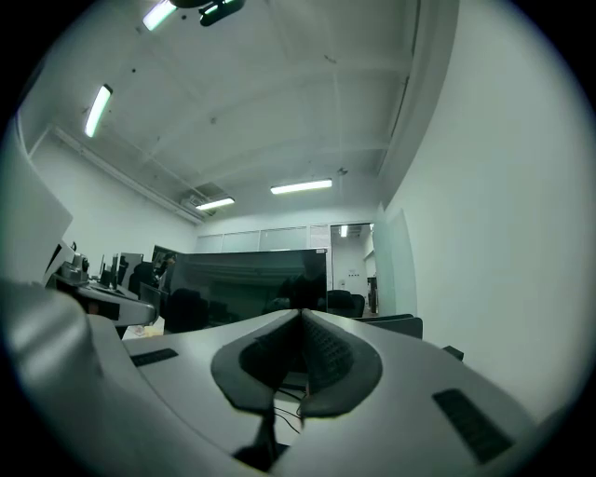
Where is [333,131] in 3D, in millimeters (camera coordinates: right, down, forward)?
(712, -2241, 2482)

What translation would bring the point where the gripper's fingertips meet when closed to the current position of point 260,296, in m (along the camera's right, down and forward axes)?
(-0.104, 0.109, 0.266)

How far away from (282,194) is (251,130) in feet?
6.277

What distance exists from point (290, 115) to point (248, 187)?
2.620 metres

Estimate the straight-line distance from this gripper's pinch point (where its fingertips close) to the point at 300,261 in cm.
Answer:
27.3

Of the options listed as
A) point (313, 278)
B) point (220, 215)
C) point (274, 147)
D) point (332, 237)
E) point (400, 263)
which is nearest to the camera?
point (313, 278)

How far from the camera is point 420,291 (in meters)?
1.499

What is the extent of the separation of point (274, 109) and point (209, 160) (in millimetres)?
2158

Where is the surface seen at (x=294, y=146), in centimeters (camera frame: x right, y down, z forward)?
(-11.3, -211.8, 288.8)

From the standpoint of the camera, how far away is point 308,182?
109.59 inches

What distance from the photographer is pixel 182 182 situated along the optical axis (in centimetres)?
350.8

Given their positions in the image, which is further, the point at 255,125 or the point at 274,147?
the point at 274,147

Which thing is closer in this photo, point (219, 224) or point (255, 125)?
point (255, 125)

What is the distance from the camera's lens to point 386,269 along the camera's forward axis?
2.412m

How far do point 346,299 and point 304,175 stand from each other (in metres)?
3.399

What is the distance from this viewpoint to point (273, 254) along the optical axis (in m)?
0.409

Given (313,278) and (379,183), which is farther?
(379,183)

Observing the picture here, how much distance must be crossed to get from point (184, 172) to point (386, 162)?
18.143 ft

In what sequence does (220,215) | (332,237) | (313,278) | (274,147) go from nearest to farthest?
1. (313,278)
2. (274,147)
3. (332,237)
4. (220,215)

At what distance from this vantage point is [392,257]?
7.415ft

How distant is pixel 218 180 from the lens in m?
3.739

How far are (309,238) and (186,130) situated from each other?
3.819 meters

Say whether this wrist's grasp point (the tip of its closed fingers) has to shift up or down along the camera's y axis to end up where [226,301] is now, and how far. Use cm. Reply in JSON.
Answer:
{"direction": "down", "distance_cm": 14.3}

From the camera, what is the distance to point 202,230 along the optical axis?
4517 millimetres

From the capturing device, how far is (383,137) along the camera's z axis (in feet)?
7.965

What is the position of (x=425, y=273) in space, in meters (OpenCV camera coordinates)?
(1.619, 0.443, 1.438)

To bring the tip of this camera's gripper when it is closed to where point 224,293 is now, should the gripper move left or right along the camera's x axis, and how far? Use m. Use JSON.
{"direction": "left", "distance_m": 0.233}
